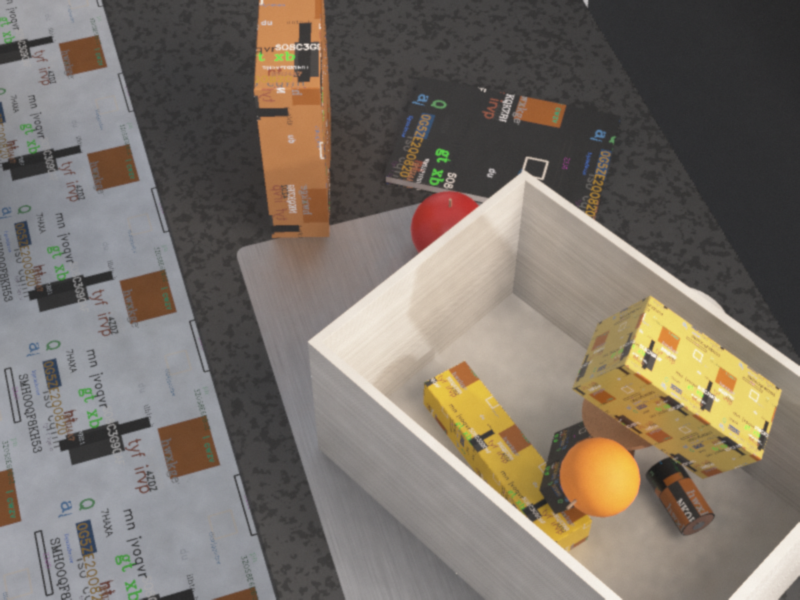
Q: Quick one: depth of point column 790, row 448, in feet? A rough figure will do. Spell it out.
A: Four feet
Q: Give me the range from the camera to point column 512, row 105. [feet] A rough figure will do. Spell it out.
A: Five feet
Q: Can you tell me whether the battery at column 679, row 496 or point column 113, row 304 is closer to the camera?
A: The battery at column 679, row 496
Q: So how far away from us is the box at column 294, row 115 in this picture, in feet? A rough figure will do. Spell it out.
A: Four feet
